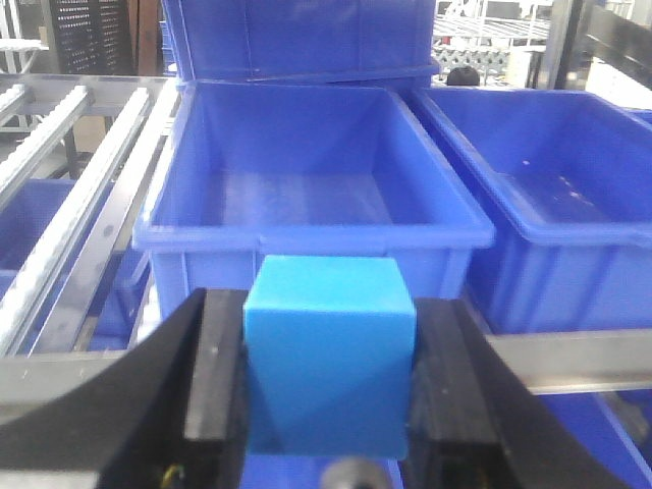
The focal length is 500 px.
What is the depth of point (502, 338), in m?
0.600
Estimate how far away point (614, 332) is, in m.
0.616
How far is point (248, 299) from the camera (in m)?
0.102
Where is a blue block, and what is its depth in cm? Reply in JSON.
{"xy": [329, 336], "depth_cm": 9.8}
